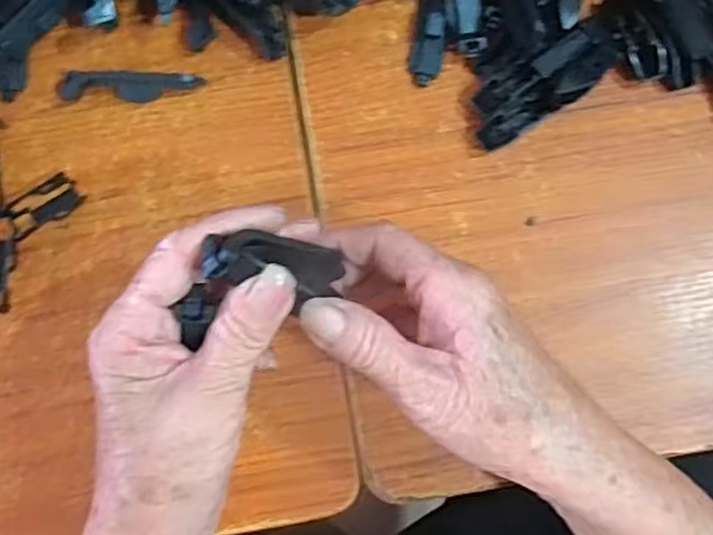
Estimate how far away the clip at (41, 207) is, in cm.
36.4
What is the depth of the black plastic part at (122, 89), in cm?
37.4
